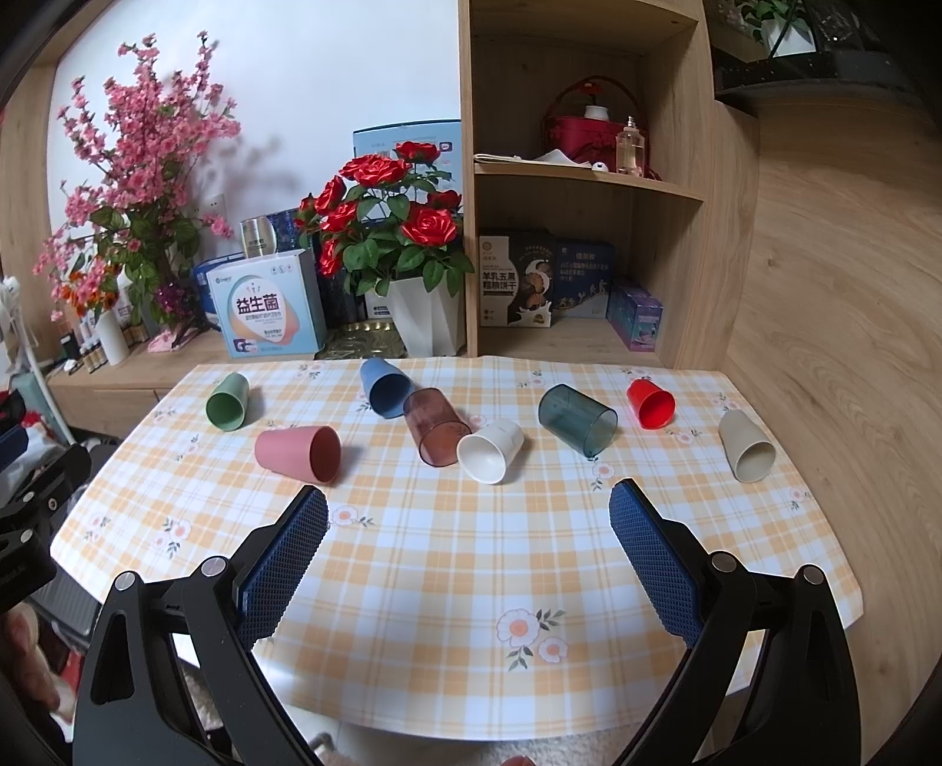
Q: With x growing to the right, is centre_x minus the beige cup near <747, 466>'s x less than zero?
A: yes
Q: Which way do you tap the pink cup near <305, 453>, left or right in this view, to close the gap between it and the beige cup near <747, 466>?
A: right
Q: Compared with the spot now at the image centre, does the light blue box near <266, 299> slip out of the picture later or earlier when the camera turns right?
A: earlier
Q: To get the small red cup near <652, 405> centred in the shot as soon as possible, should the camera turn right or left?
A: right
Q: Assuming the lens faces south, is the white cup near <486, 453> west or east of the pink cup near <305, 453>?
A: west
